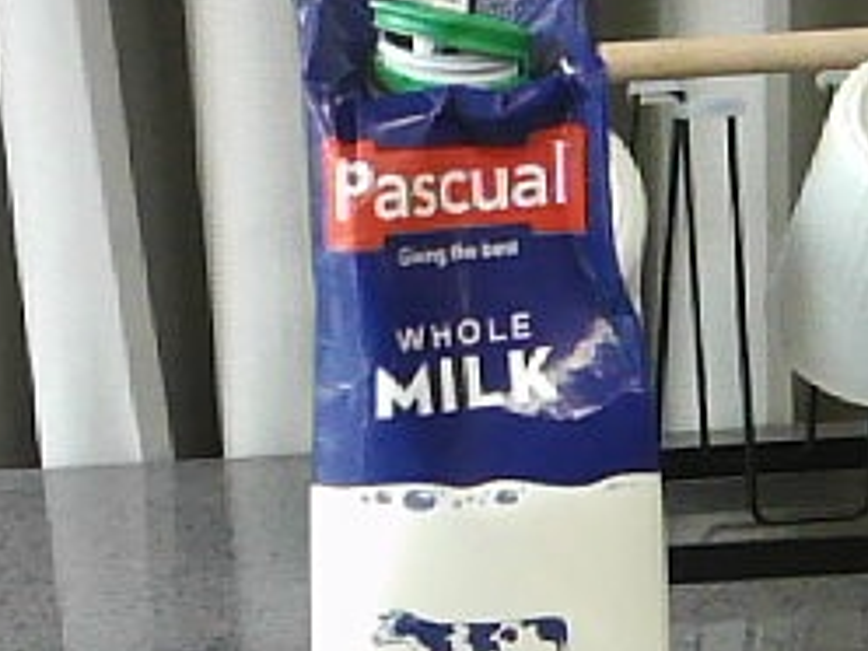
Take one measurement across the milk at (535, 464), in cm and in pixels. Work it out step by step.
Actual size: about 6.5 cm
Edge pixels: (313, 470), (656, 462)
Size in the image = sqrt((656 - 313)^2 + (470 - 462)^2) = 343 px
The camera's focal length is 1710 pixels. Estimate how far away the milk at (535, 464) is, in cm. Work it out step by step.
Depth = focal length * actual size / size in the image = 1710 * 6.5 / 343 = 32.4 cm
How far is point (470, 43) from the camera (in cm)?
31.2
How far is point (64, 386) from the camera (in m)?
0.77
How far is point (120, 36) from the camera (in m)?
0.73
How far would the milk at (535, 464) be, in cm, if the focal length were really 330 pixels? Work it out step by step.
Depth = focal length * actual size / size in the image = 330 * 6.5 / 343 = 6.3 cm
